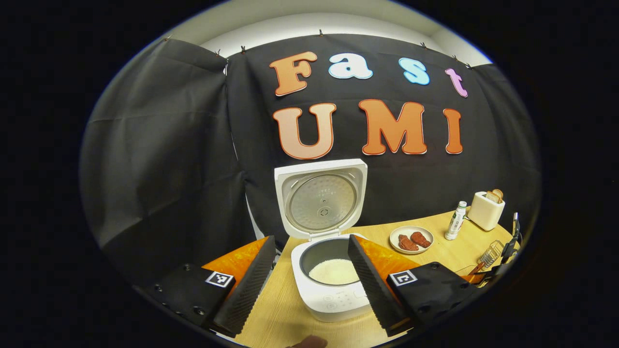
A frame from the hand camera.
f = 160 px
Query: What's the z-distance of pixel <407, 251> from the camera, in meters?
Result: 0.430 meters
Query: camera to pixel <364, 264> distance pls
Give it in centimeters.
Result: 9.2 centimeters
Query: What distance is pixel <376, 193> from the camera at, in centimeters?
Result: 69.5 centimeters
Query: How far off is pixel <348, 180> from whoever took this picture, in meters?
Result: 0.373 meters
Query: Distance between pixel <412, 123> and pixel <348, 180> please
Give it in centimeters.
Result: 53.8 centimeters
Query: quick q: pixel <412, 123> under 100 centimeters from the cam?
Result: yes
